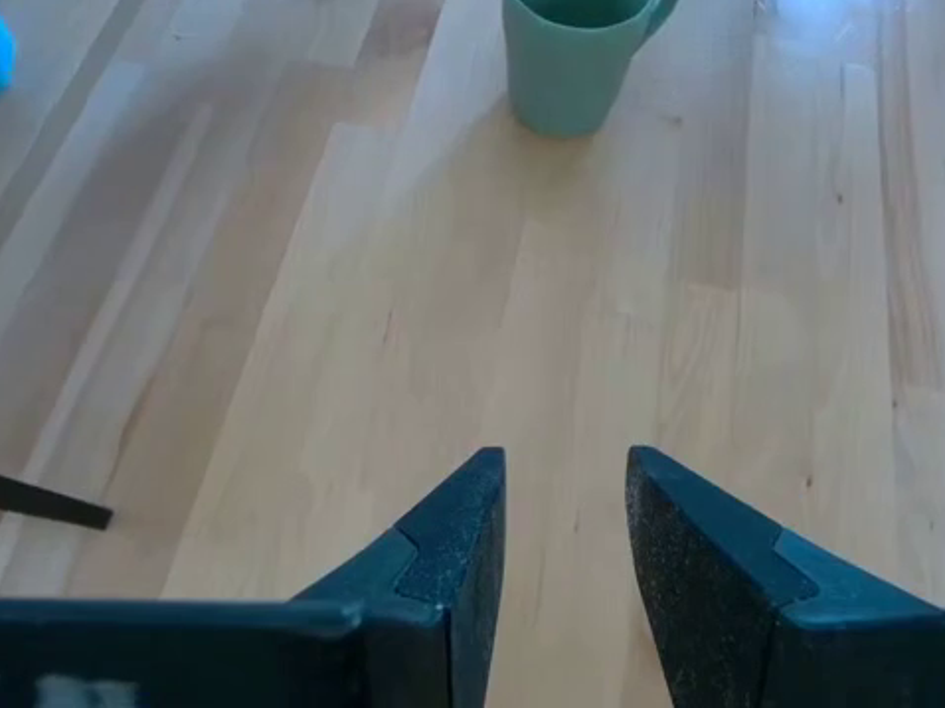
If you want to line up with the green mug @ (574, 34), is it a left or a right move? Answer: right
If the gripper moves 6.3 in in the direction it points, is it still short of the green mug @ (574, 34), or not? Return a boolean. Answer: True
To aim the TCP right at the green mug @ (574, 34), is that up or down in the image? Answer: up
